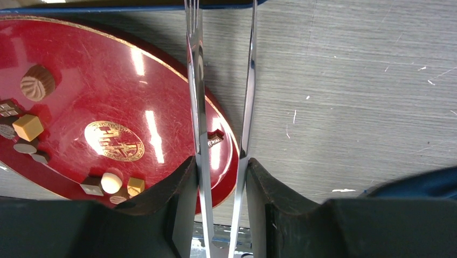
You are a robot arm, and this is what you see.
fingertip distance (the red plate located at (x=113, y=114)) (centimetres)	15.5
